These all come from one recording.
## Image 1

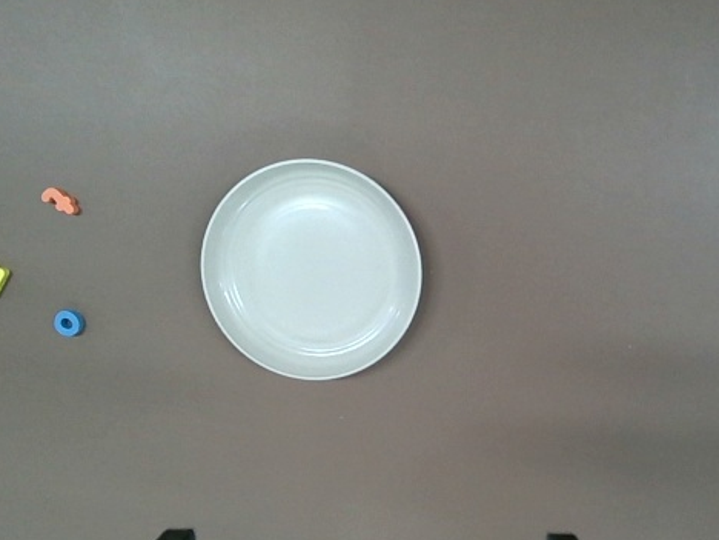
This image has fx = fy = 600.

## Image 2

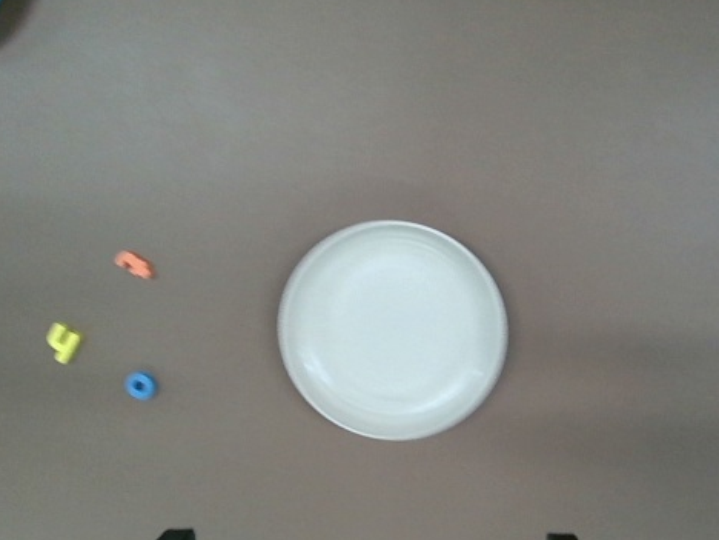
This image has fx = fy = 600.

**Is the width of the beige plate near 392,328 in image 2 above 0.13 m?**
Yep

